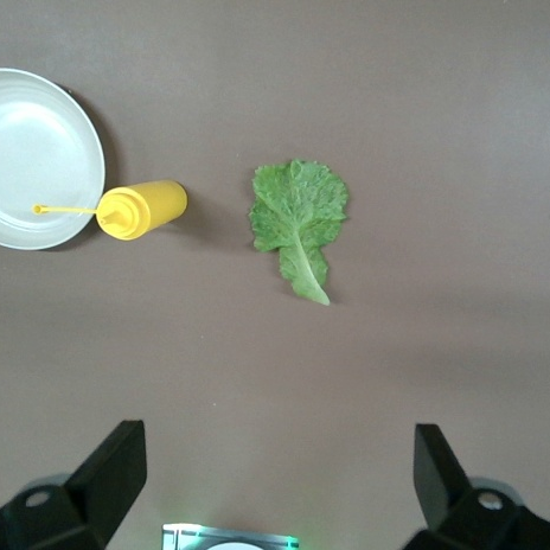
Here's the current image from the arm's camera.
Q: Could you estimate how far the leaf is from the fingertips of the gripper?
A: ~38.8 centimeters
